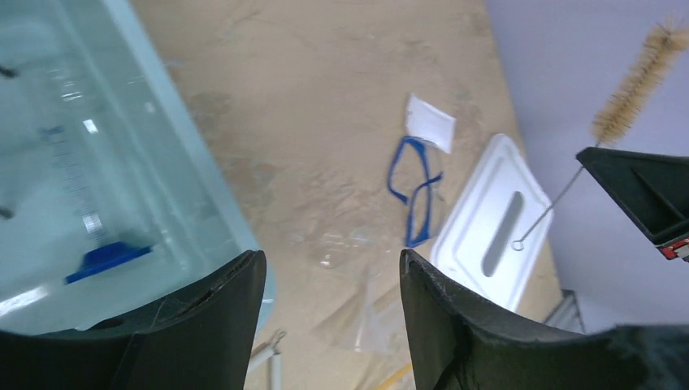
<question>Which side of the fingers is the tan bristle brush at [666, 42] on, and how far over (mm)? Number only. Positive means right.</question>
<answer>+239</answer>
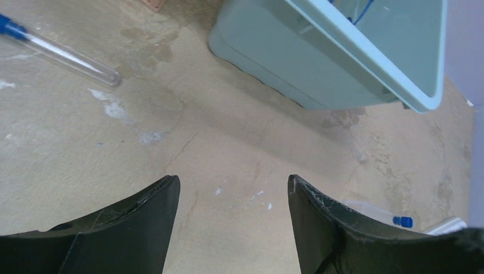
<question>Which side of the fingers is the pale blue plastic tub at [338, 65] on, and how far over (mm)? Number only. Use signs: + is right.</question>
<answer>+84</answer>
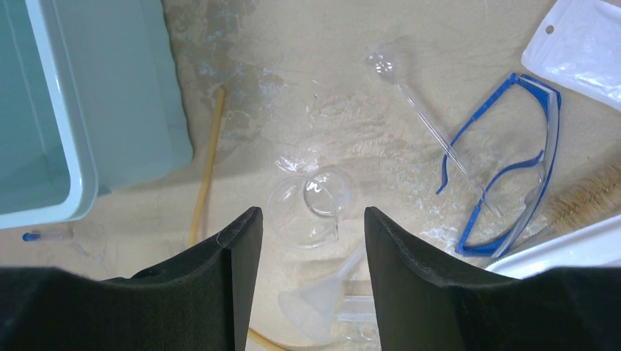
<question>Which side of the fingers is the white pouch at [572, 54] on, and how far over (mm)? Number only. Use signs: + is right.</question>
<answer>+189</answer>
